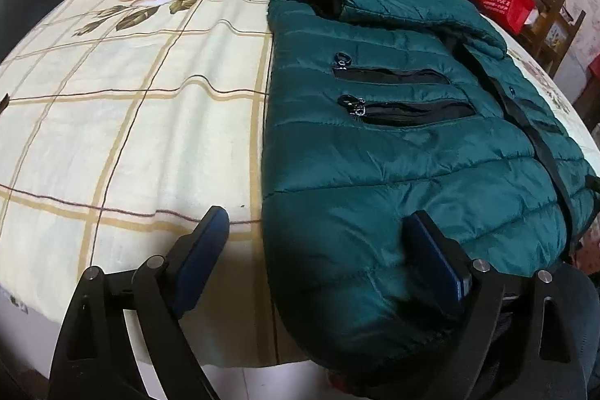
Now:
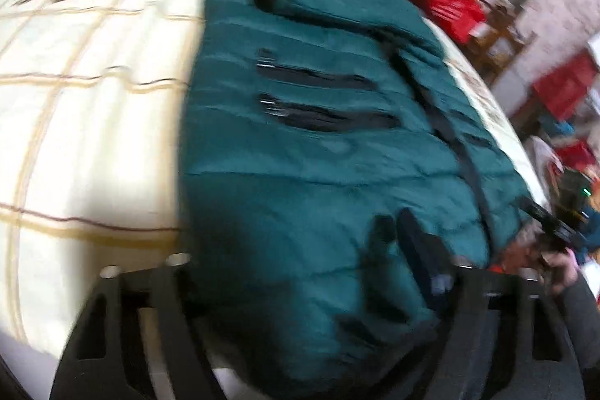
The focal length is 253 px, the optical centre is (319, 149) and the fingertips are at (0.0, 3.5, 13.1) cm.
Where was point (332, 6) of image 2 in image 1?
[394, 8]
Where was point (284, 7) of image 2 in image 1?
[350, 14]
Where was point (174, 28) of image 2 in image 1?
[244, 43]
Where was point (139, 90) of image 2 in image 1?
[221, 97]
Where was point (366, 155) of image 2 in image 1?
[447, 143]
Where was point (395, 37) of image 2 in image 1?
[456, 33]
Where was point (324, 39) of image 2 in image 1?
[392, 39]
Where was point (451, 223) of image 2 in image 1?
[533, 202]
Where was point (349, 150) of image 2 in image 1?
[431, 141]
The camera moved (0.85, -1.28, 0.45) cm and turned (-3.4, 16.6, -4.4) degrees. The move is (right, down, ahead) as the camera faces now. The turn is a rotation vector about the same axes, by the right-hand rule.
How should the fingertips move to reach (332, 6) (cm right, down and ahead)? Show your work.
In image 1: (394, 8)
Lens distortion: too large to triangulate
Depth by eye ≈ 22.7 cm
Right of the camera ≈ 1.3 cm
Down from the camera ≈ -14.6 cm
Offset = (right, down, depth) - fingertips = (1.3, -14.6, 22.7) - (0.0, 3.5, 13.1) = (1.3, -18.1, 9.6) cm
Between the fingers? no
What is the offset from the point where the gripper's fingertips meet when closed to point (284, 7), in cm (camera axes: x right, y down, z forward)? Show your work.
In image 1: (350, 14)
Lens distortion: too large to triangulate
Depth by eye ≈ 20.7 cm
Right of the camera ≈ -3.3 cm
Down from the camera ≈ -13.2 cm
Offset = (right, down, depth) - fingertips = (-3.3, -13.2, 20.7) - (0.0, 3.5, 13.1) = (-3.3, -16.7, 7.6) cm
Between the fingers? no
